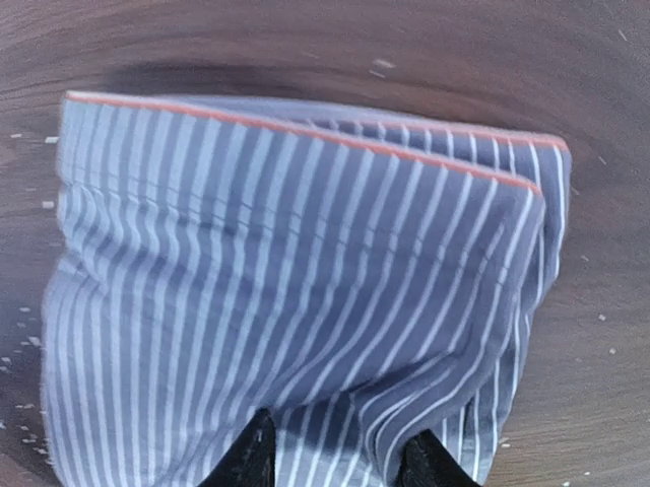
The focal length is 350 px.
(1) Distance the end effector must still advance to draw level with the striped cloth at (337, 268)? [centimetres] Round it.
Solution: 2 cm
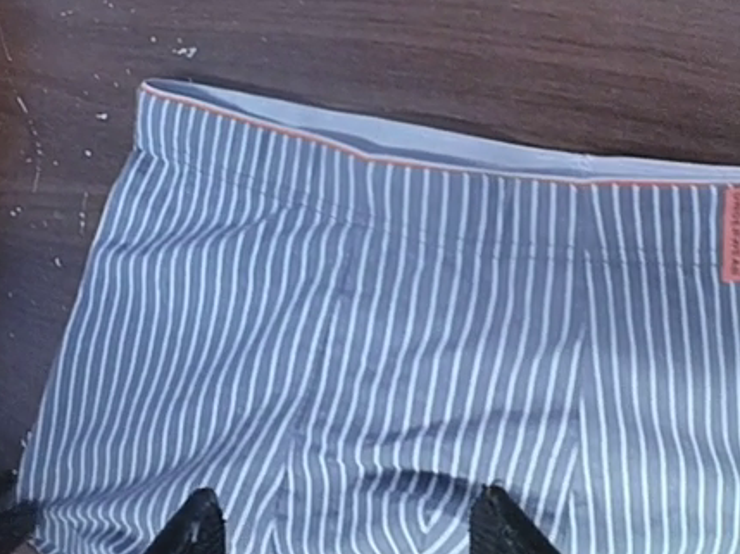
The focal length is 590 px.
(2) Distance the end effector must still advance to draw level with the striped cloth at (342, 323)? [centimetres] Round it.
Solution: 11 cm
